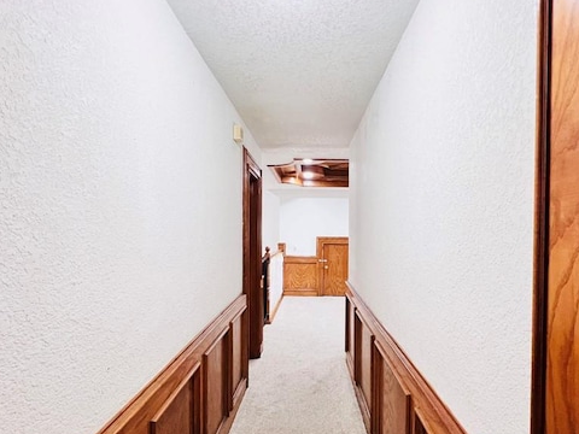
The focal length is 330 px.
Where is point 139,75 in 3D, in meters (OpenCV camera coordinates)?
(-0.49, -0.46, 1.12)

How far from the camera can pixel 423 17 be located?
4.08ft

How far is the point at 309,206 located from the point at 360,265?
4.95 meters

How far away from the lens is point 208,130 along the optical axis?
1839 millimetres

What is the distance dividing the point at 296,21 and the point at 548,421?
1540 millimetres

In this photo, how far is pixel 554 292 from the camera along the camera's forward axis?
0.54 metres

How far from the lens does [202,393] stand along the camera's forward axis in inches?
64.6

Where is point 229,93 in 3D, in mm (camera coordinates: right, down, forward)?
(-384, -801, 2218)

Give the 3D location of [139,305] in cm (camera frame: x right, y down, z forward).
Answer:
(-49, 30, 109)

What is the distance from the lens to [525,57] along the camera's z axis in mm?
654

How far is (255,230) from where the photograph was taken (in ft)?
11.3

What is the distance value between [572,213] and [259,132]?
2.80 metres

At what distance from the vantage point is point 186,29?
151cm

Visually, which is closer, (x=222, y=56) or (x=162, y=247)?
(x=162, y=247)

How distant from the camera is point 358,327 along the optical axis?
2.67 meters

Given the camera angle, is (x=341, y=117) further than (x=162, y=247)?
Yes

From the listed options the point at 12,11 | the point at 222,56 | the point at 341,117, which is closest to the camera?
the point at 12,11

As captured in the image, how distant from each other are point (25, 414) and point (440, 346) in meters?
1.06

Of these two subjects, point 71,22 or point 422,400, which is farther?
point 422,400

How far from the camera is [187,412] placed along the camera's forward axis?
149cm

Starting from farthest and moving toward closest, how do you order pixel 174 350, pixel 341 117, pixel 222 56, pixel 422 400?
pixel 341 117
pixel 222 56
pixel 174 350
pixel 422 400

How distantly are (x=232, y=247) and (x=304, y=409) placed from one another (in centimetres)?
137

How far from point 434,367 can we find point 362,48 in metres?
1.44
